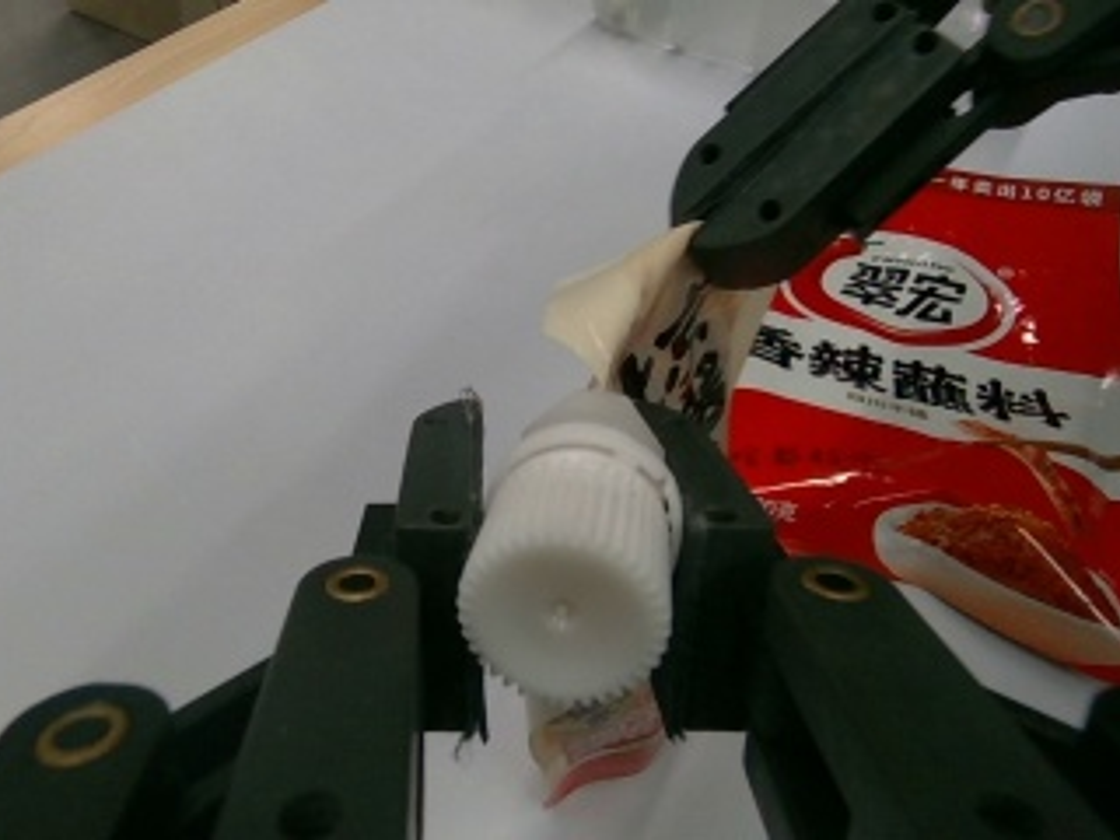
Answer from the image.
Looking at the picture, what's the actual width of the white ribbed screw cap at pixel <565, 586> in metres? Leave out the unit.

0.019

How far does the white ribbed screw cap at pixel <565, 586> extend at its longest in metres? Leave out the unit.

0.036

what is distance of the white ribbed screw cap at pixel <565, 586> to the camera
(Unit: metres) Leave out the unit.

0.074

